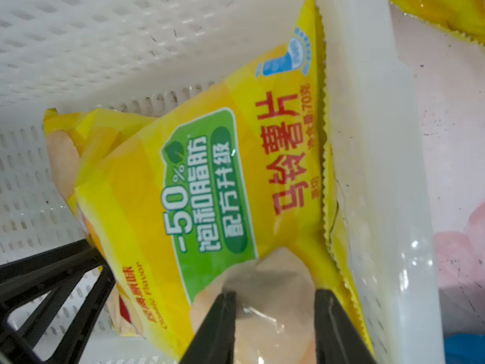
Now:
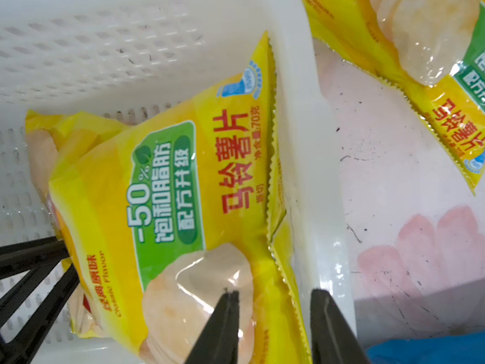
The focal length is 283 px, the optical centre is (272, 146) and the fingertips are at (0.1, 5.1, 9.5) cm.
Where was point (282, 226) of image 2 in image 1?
[338, 223]
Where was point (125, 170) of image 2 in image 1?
[156, 171]
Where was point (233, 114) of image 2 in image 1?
[280, 96]
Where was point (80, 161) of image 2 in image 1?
[104, 163]
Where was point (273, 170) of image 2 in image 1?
[326, 159]
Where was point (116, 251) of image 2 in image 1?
[155, 261]
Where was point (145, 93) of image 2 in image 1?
[173, 75]
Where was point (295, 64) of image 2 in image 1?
[360, 21]
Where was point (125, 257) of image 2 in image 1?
[166, 267]
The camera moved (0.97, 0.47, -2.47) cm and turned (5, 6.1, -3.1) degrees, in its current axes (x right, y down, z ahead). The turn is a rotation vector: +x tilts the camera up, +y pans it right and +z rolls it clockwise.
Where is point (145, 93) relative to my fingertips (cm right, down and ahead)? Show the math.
Match in image 1: (173, 75)
Lens distortion: small
With the camera's turn undone = (173, 75) rotated by (-5, -6.1, 3.1) degrees = (144, 92)
Shift in x = 144 - 145 = -1 px, too small to triangulate
Estimated depth ~ 20.7 cm
Right of the camera ~ -9.3 cm
Down from the camera ~ -3.6 cm
From the fingertips = (right, down, depth) - fingertips = (-9.3, -3.6, 20.7) - (0.1, 5.1, 9.5) = (-9.4, -8.7, 11.2) cm
Between the fingers? no
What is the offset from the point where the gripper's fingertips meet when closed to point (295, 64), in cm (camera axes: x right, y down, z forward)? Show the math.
Match in image 1: (360, 21)
Lens distortion: small
With the camera's turn undone = (360, 21) rotated by (-5, -6.1, 3.1) degrees = (331, 56)
Shift in x = 331 - 295 = 36 px
Pixels from centre = 331 - 272 = 59 px
Depth = (focal length * move right - pixels from centre * move ahead) / shift = (283 * 0.97 - 59 * (-2.47)) / 36 = (274.51 - (-145.73)) / 36 = 420.24 / 36 = 11.7 cm
Right of the camera ~ 1.0 cm
Down from the camera ~ -3.2 cm
From the fingertips = (right, down, depth) - fingertips = (1.0, -3.2, 11.7) - (0.1, 5.1, 9.5) = (0.9, -8.3, 2.2) cm
Between the fingers? no
